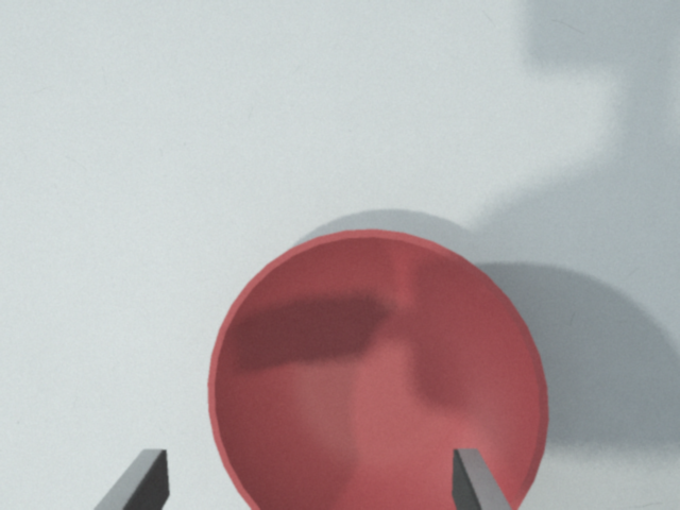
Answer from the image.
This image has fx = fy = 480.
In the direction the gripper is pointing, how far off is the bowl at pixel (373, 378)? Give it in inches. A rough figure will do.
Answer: 3 in
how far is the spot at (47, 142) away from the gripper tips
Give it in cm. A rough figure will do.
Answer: 21 cm
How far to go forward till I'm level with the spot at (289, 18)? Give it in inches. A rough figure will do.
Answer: 4 in
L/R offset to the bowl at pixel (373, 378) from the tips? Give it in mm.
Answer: Right by 21 mm
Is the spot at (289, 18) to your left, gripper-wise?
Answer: Yes
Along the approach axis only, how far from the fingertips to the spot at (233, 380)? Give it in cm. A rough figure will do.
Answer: 7 cm
